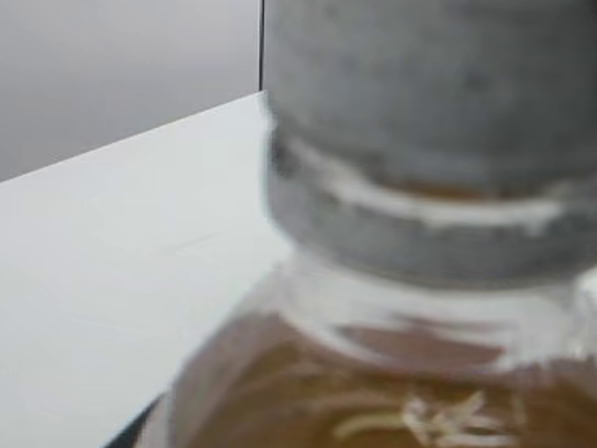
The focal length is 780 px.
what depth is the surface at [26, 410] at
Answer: 33.5 centimetres from the camera.
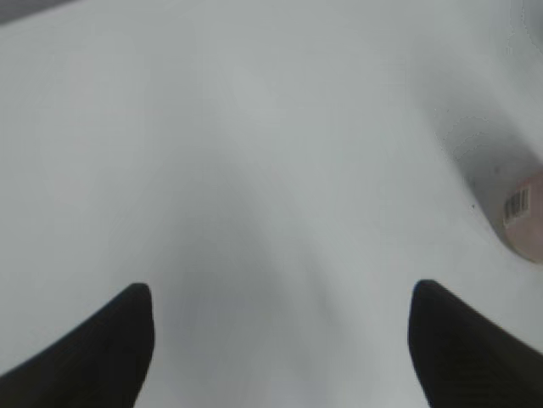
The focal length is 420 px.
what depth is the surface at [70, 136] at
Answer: 38.9 centimetres from the camera.
